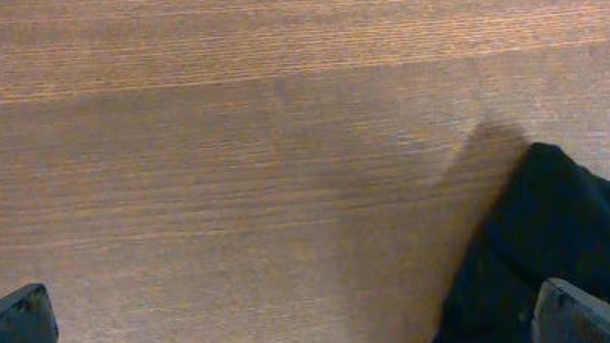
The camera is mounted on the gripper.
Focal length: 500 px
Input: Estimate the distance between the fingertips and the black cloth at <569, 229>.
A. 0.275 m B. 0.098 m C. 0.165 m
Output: A
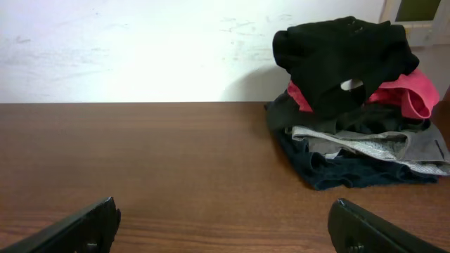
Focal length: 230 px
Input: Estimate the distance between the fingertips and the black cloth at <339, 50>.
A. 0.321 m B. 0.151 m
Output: A
